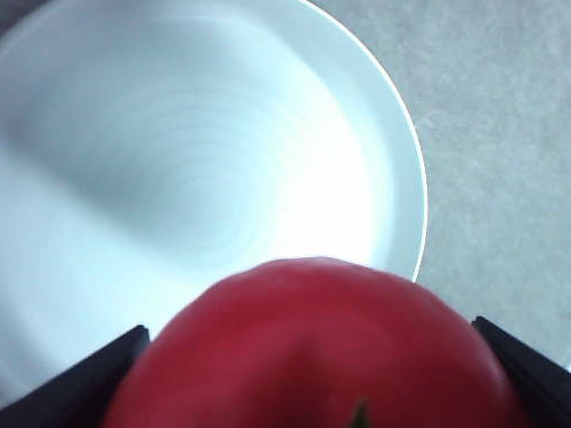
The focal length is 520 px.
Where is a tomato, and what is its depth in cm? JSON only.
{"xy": [242, 396], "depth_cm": 7.5}
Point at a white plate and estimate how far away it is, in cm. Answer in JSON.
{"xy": [179, 126], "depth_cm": 21.2}
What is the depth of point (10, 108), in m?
0.194
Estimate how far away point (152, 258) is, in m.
0.216
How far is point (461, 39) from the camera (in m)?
0.238
